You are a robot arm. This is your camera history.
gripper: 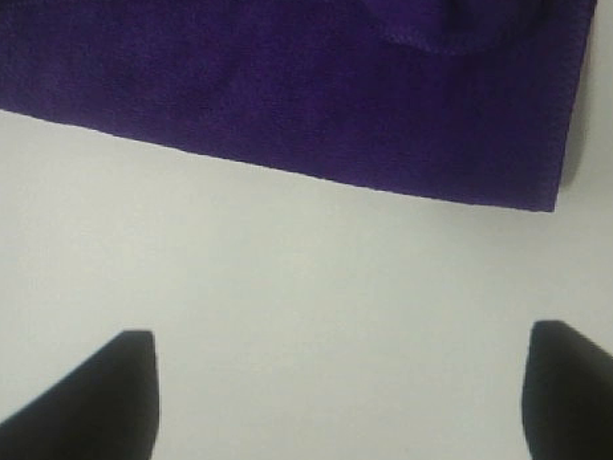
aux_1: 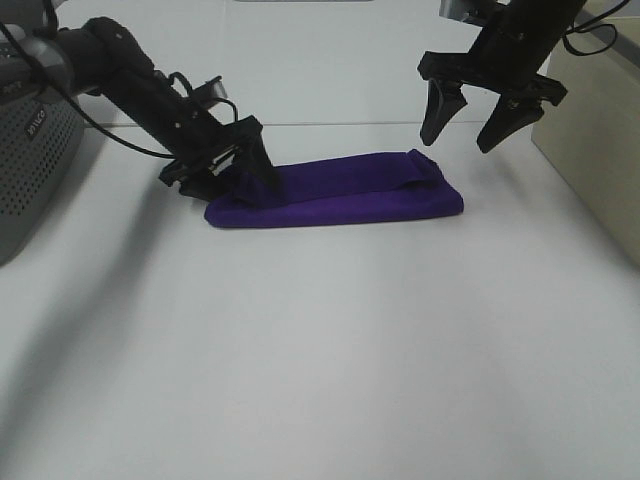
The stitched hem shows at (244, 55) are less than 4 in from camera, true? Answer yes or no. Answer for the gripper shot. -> No
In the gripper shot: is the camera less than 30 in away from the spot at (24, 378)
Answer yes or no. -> Yes
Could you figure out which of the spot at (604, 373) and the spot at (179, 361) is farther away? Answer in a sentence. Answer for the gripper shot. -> Comparing the spot at (179, 361) and the spot at (604, 373), the more distant object is the spot at (179, 361).
